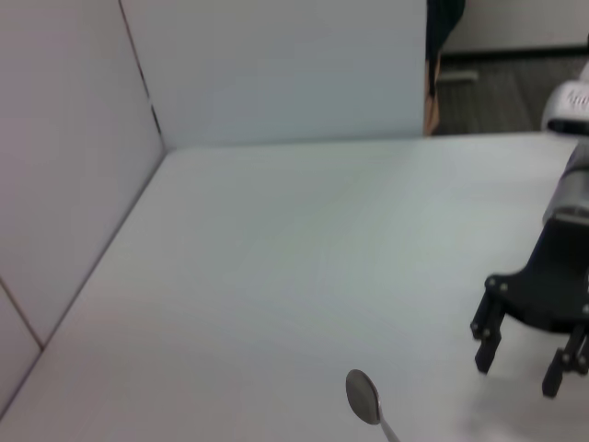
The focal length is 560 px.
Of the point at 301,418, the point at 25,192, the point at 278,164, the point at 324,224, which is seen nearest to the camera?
the point at 301,418

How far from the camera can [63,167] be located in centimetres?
61.3

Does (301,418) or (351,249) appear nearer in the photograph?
(301,418)

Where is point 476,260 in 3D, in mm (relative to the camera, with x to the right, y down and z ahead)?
(195, 38, 586)

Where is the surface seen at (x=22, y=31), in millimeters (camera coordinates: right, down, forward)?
(-255, -184, 543)

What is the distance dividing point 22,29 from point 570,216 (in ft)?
1.672

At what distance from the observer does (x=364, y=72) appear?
2.497 ft

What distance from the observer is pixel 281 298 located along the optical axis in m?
0.579

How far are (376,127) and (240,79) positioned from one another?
0.676 feet

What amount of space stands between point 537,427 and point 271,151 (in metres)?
0.513

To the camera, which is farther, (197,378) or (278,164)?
(278,164)

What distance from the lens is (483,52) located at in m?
2.014

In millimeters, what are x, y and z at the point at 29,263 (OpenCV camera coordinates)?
(-253, 40, 555)

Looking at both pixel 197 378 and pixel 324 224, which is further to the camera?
pixel 324 224

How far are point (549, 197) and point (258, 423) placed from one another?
16.43 inches

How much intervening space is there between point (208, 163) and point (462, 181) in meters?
0.354

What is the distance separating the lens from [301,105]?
80.6 centimetres

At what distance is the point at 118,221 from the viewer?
728mm

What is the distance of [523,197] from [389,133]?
0.223 m

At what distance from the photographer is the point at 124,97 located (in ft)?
2.478

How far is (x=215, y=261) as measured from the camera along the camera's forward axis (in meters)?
0.641

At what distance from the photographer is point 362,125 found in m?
0.811

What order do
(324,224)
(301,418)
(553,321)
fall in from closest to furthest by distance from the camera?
(553,321), (301,418), (324,224)
